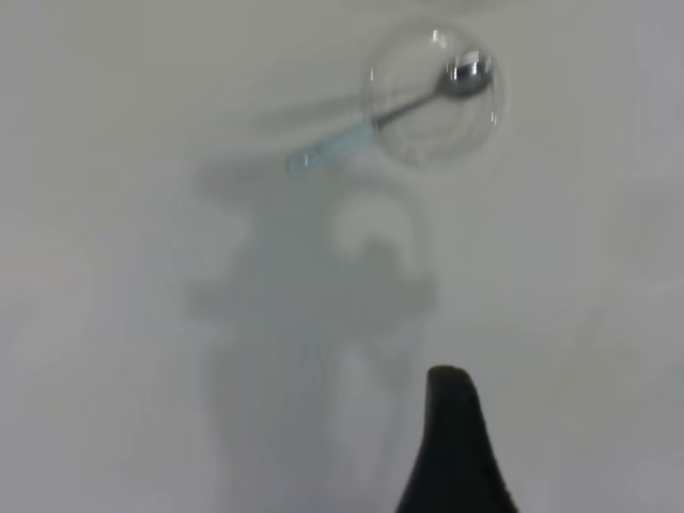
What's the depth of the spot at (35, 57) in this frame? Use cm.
Its depth is about 42.4 cm.
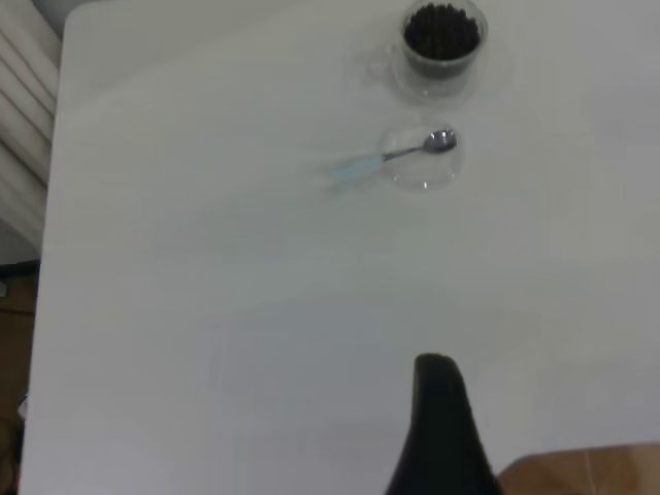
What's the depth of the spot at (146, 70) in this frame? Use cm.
Its depth is about 71.4 cm.
